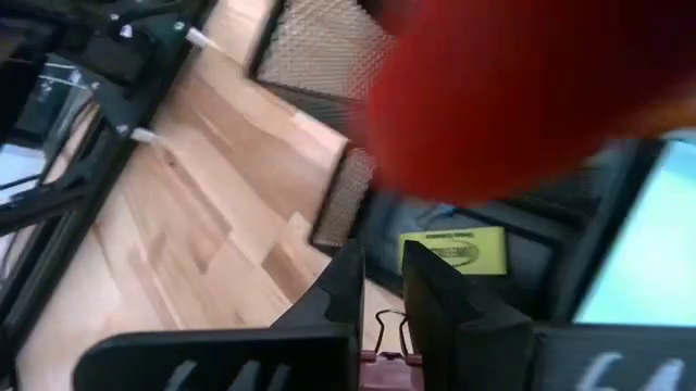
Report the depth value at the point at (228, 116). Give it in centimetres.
27.1 cm
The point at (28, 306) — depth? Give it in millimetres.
370 mm
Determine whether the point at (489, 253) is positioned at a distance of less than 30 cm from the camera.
yes
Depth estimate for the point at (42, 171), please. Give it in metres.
0.457 m
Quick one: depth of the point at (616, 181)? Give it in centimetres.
13.4 cm
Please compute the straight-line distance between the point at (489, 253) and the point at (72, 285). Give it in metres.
0.401 m
